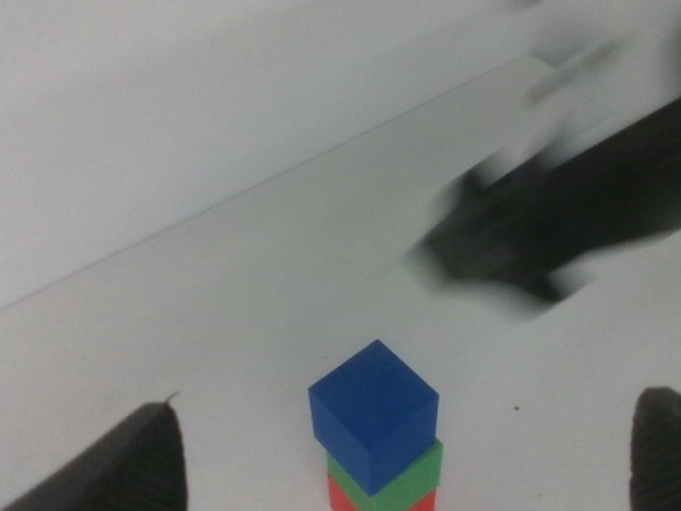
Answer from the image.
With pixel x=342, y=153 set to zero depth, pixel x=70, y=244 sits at -0.119 m.
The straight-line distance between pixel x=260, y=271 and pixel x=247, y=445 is 0.177 m.
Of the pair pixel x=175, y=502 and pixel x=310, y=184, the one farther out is pixel x=310, y=184.
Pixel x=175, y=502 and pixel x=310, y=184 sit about 0.648 m from each other.
